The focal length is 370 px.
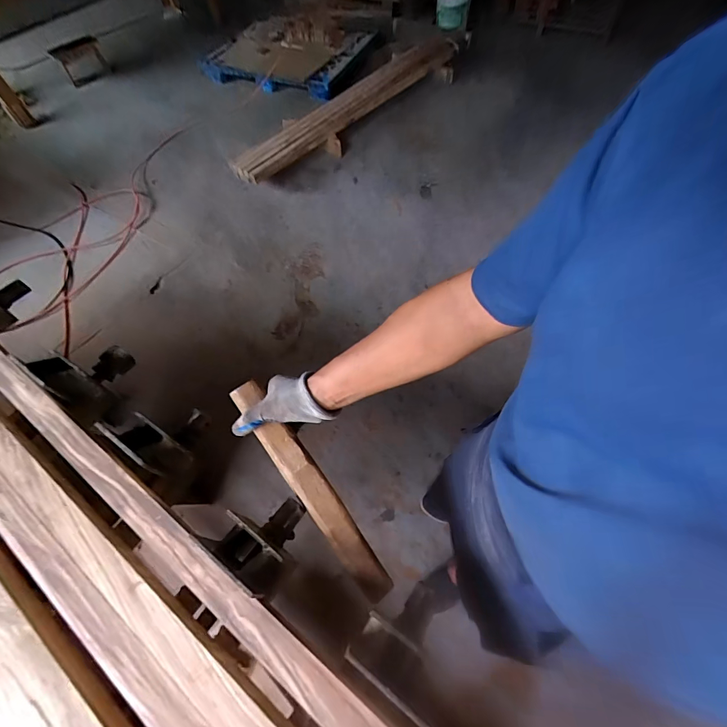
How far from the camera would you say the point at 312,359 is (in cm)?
183.2

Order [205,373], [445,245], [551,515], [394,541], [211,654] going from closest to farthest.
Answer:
[551,515], [211,654], [394,541], [205,373], [445,245]

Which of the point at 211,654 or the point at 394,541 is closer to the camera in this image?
the point at 211,654

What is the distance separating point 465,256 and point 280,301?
100.4 centimetres

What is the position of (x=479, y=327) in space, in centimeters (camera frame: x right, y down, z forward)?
(13.1, -4.2, 42.0)

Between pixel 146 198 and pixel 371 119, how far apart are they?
4.772 ft

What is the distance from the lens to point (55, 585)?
0.49m

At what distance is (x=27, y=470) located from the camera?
22.40 inches

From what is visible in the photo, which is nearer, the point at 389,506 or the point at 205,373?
the point at 389,506

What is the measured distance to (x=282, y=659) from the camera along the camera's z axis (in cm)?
44.1

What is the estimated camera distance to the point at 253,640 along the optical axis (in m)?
0.45

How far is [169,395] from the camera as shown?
160.8cm

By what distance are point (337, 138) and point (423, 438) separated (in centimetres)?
185.4

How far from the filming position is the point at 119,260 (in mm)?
1946

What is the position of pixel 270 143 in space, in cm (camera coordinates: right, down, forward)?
(-54.0, -127.8, 214.2)

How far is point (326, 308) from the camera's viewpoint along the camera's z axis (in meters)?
1.80

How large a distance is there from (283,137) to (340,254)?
817 millimetres

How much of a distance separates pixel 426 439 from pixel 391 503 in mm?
268

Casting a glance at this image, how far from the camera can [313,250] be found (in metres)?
2.02

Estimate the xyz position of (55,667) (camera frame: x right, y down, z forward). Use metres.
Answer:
(-0.367, 0.361, 0.443)

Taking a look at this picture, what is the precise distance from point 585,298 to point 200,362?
167.2 centimetres

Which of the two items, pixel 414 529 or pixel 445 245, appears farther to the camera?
pixel 445 245

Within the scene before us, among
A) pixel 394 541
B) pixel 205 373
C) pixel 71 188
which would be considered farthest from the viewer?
pixel 71 188
